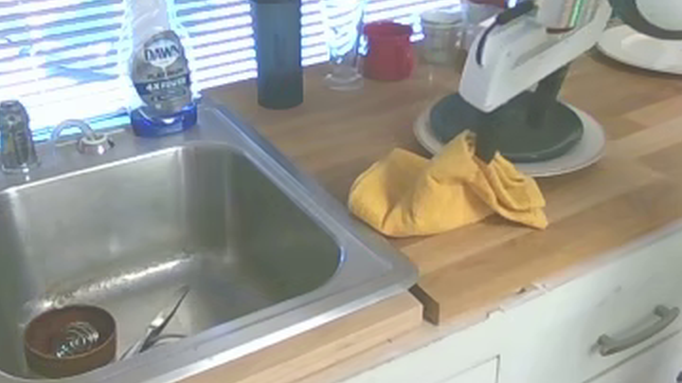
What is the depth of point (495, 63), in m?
0.675
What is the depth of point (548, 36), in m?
0.718
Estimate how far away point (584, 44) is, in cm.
78.1
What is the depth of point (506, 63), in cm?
67.9
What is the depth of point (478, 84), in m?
0.696
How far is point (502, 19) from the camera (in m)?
0.662
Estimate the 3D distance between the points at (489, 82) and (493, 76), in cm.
0.7
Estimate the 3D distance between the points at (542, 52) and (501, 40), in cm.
7.3
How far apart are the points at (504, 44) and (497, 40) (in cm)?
0.8
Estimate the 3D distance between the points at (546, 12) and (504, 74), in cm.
6.7
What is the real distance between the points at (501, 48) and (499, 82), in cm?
3.6
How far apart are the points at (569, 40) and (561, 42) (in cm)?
1.5
